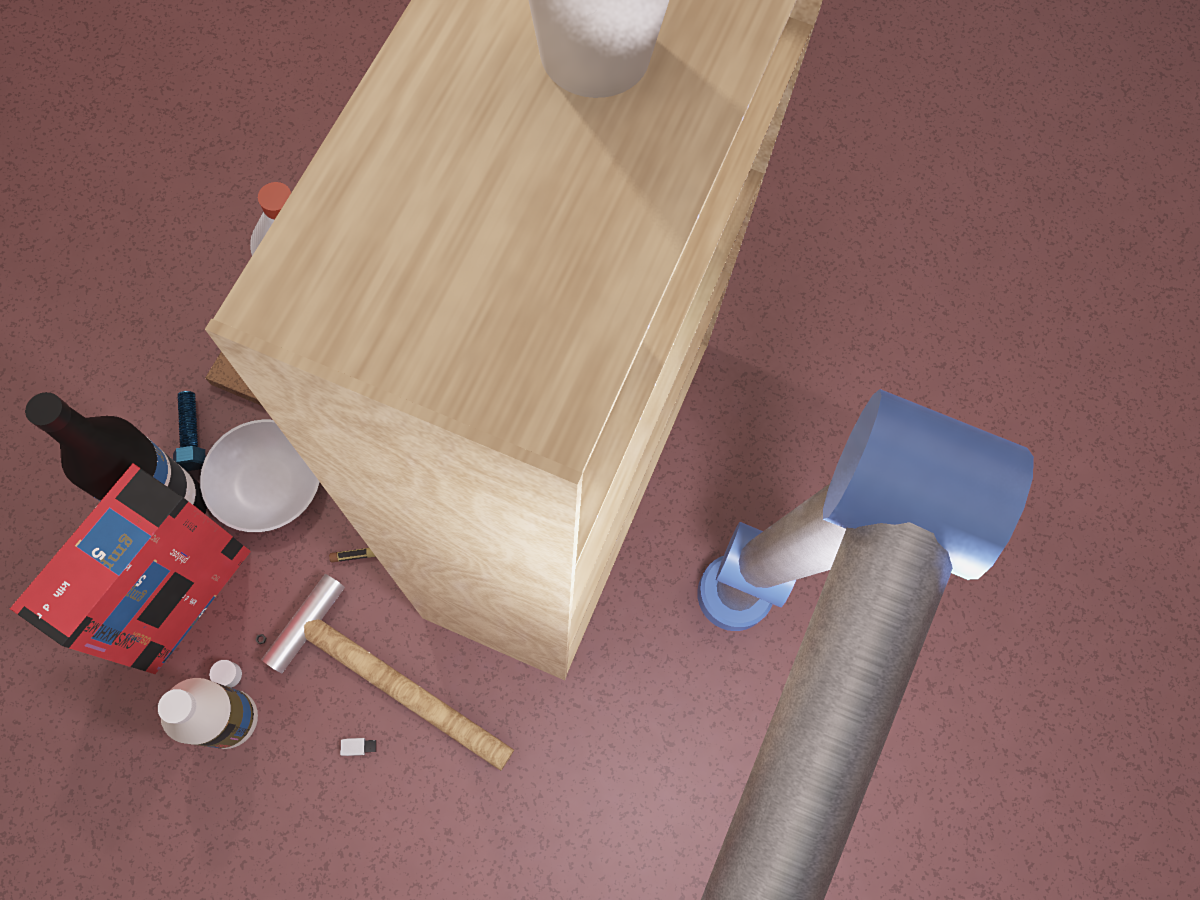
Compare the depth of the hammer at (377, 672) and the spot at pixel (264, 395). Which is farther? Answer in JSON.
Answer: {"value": "hammer at (377, 672)"}
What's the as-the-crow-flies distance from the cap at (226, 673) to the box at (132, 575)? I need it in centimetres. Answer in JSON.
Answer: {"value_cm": 19.0}
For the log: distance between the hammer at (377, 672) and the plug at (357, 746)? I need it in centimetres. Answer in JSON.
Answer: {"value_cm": 7.8}
